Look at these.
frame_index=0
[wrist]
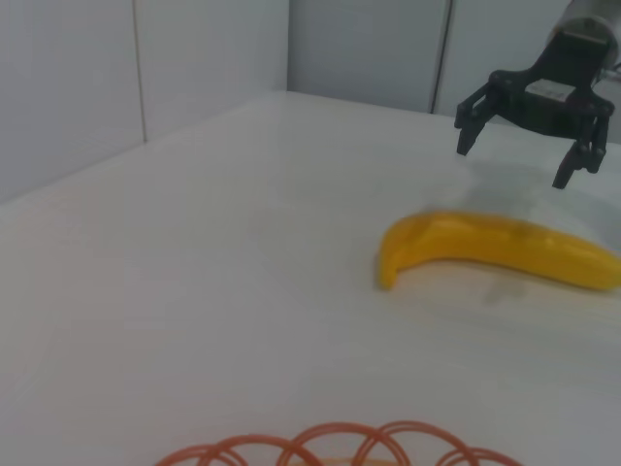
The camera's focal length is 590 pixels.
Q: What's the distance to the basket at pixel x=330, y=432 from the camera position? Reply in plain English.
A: The basket at pixel x=330, y=432 has a depth from the camera of 0.299 m.
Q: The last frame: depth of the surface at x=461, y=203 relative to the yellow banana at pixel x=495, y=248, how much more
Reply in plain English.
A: From the viewpoint, the surface at x=461, y=203 is farther than the yellow banana at pixel x=495, y=248 by approximately 0.117 m.
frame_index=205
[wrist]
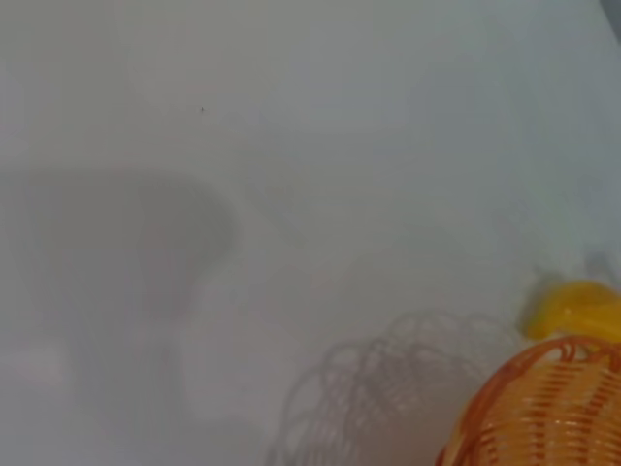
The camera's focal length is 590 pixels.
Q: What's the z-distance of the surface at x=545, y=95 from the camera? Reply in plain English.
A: The surface at x=545, y=95 sits 0.511 m from the camera.
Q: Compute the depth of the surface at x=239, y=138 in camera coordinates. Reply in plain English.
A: The distance from the camera to the surface at x=239, y=138 is 0.257 m.
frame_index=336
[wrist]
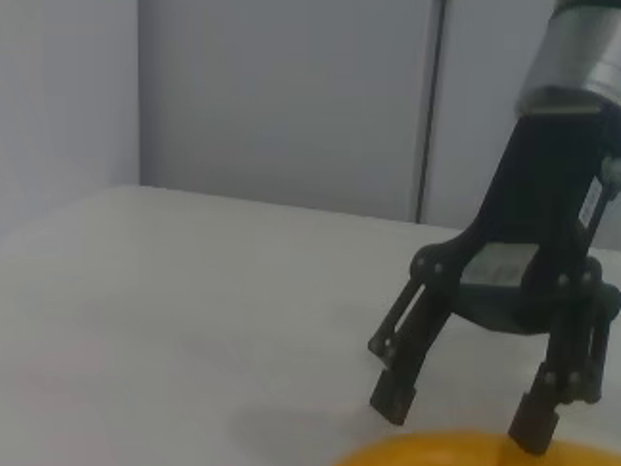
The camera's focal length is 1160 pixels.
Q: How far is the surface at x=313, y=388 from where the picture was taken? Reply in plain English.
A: In this image, the depth of the surface at x=313, y=388 is roughly 0.586 m.
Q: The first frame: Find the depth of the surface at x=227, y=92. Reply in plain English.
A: Measured from the camera, the surface at x=227, y=92 is 0.792 m away.
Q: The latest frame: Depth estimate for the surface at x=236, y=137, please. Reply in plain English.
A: The surface at x=236, y=137 appears at a camera distance of 0.953 m.
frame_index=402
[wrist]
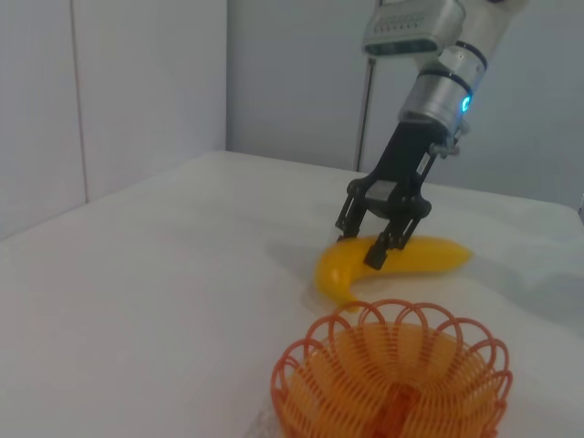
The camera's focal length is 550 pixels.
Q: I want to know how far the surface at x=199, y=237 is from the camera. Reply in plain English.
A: The camera is separated from the surface at x=199, y=237 by 0.600 m.
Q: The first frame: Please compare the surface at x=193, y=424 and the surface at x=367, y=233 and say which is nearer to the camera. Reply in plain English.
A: The surface at x=193, y=424 and the surface at x=367, y=233 differ in depth, and the closer of them is the surface at x=193, y=424.
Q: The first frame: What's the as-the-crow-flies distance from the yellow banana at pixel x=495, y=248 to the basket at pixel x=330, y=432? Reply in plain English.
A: The direct distance between the yellow banana at pixel x=495, y=248 and the basket at pixel x=330, y=432 works out to 0.218 m.
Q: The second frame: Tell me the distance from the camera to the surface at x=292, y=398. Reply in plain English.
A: From the lens, the surface at x=292, y=398 is about 0.223 m away.
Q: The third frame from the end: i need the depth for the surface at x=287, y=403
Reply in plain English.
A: The surface at x=287, y=403 is at a depth of 0.220 m.
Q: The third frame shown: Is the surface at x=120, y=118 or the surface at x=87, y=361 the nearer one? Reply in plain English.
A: In the comparison between the surface at x=120, y=118 and the surface at x=87, y=361, the closer to the camera is the surface at x=87, y=361.
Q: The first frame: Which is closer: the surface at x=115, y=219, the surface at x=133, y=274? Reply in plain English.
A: Between the surface at x=133, y=274 and the surface at x=115, y=219, the nearer to the camera turns out to be the surface at x=133, y=274.
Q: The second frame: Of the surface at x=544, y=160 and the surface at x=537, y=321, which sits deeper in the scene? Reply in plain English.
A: When the surface at x=544, y=160 and the surface at x=537, y=321 are compared by camera distance, the farther is the surface at x=544, y=160.
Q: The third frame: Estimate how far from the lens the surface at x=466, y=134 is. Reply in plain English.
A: Judging by eye, the surface at x=466, y=134 is 0.898 m from the camera.
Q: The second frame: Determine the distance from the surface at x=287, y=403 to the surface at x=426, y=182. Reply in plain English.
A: The segment joining the surface at x=287, y=403 and the surface at x=426, y=182 has a length of 0.170 m.
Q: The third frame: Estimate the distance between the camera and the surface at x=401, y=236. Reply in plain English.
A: In camera coordinates, the surface at x=401, y=236 has a depth of 0.839 m.
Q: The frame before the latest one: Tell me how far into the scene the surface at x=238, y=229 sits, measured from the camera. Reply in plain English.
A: The surface at x=238, y=229 appears at a camera distance of 0.843 m.
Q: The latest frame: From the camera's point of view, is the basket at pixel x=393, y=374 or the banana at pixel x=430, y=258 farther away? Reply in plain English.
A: Between the banana at pixel x=430, y=258 and the basket at pixel x=393, y=374, the greater distance from the camera belongs to the banana.
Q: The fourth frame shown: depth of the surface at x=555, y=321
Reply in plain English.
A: The distance between the lens and the surface at x=555, y=321 is 0.478 m.
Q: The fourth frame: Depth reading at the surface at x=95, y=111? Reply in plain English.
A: The range from the camera to the surface at x=95, y=111 is 0.646 m.
